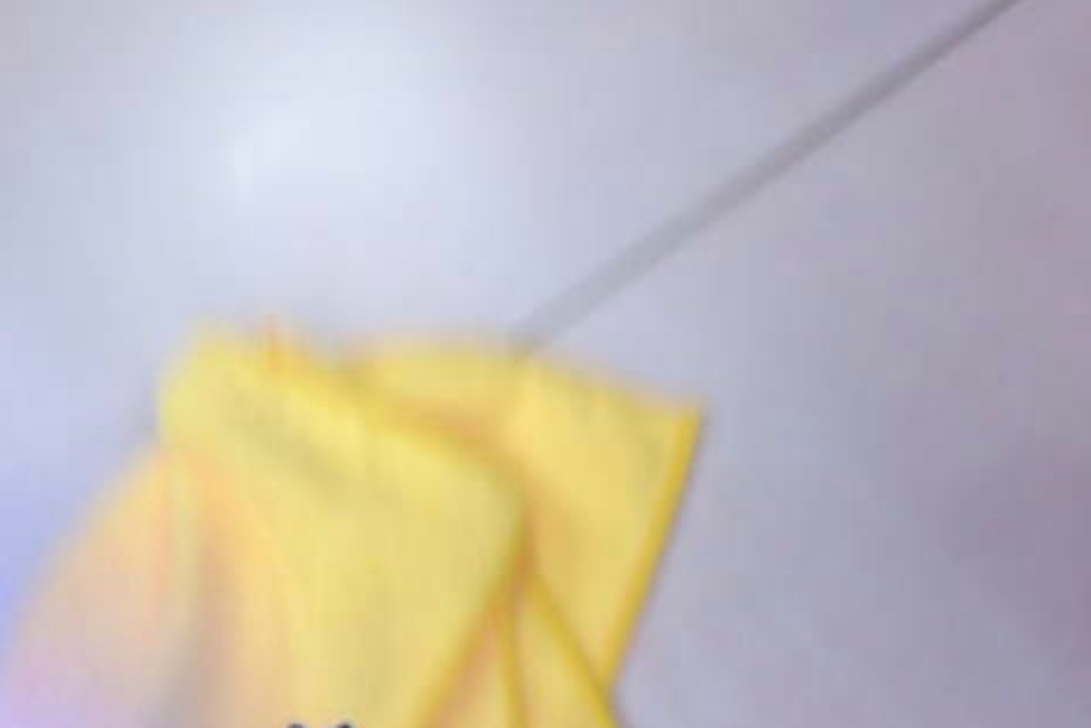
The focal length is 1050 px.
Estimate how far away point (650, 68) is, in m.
0.365
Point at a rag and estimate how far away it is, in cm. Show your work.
Position in the image: (405, 589)
Endpoints: (23, 606), (640, 615)
Apparent size = √((640 − 23)² + (615 − 606)²) = 617 px
True size ≈ 18.0 cm
Distance = focal length × true size ÷ apparent size = 1050 × 18.0 ÷ 617 = 30.6 cm
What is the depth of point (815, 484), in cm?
30.7
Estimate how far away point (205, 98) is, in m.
0.378
